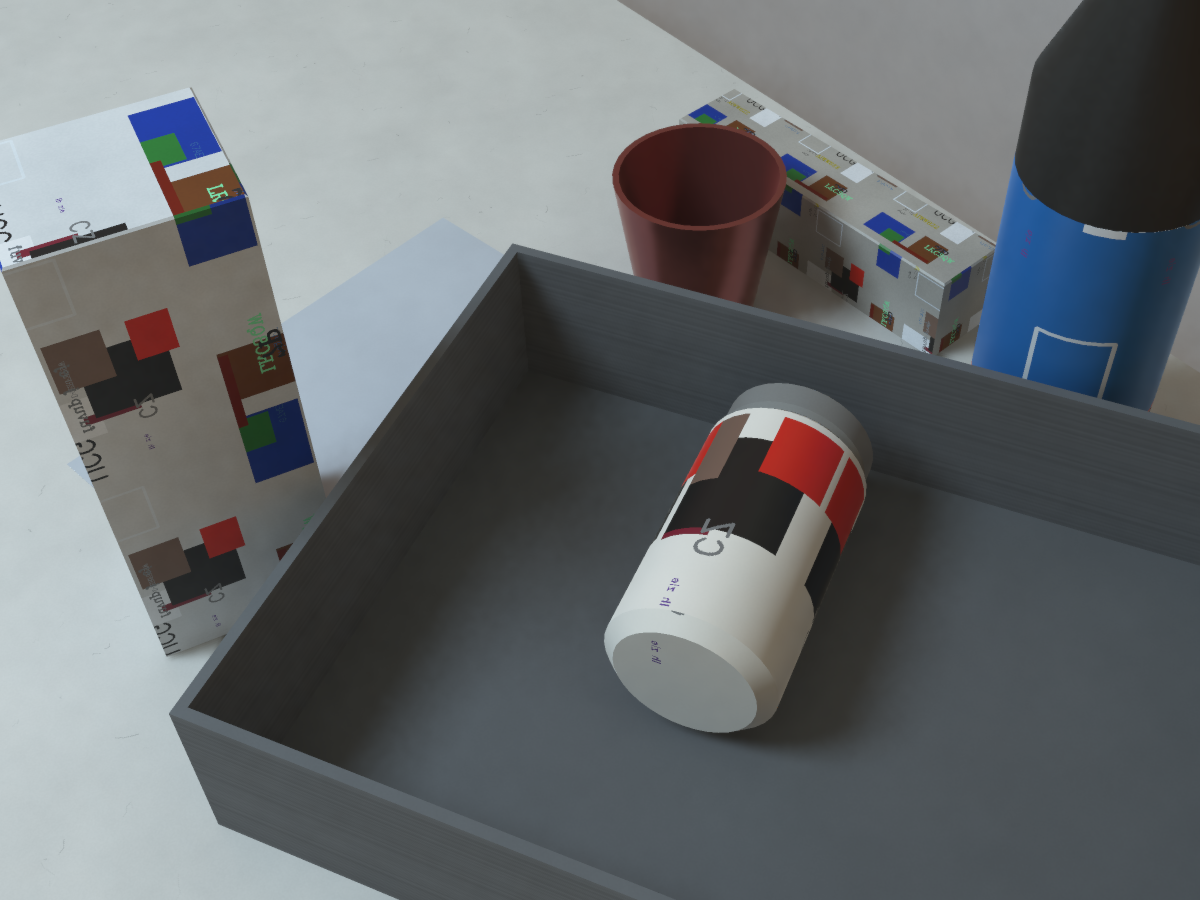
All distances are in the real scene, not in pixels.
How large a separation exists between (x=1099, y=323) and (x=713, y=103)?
0.276 m

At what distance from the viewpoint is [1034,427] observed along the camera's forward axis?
0.600 m

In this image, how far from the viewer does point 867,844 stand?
21.15 inches

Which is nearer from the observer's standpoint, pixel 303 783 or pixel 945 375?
pixel 303 783

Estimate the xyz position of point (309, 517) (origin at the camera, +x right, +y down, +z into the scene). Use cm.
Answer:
(-11.3, 2.6, 58.7)

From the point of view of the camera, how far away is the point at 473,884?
0.494 meters

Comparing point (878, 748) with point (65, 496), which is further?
point (65, 496)

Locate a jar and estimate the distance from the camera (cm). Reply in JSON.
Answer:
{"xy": [742, 560], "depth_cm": 54.0}

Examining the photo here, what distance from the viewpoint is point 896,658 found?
0.590 m

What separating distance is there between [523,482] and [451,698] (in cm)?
11.4

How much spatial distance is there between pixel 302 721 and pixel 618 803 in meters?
0.127

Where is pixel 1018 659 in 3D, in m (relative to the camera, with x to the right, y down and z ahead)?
(0.164, 0.082, 0.588)

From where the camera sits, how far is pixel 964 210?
3.721ft

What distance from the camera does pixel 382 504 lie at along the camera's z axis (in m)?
0.598

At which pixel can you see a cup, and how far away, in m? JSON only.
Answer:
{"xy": [700, 194], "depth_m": 0.729}

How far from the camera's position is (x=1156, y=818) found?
0.540 m

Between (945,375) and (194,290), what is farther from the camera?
(945,375)

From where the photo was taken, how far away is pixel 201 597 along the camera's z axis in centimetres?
59.0

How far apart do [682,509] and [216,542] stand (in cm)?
17.8
